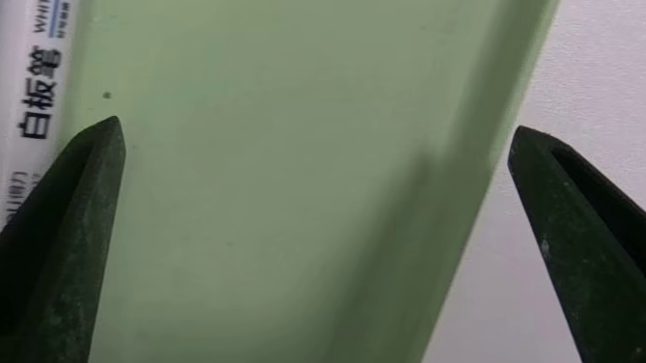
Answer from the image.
How far is the white marker at (42, 8) from me, looking through this camera?
A) 24.8 cm
B) 12.2 cm
=> B
How far is point (0, 78) from me, looking through this camera?
A) 112.9 cm
B) 54.1 cm
C) 12.4 cm
D) 25.9 cm
=> C
How far is point (111, 33) from me, looking through this camera?
A) 1.5 cm
B) 13.3 cm
C) 3.1 cm
D) 6.5 cm
=> B
How far is point (347, 83) from me, looking through this camera?
A) 25.4 cm
B) 14.3 cm
=> B
How far is point (441, 221) from me, looking through this camera?
A) 20.8 cm
B) 14.8 cm
=> B
How far is point (559, 191) from me, looking through this camera?
A) 11.0 cm
B) 17.8 cm
=> A
Where along the depth axis is point (177, 6), counting from the camera?
A) 13.4 cm
B) 7.6 cm
=> A
Next, the distance between the white marker at (42, 8) and point (0, 78).
=> 1.7 cm
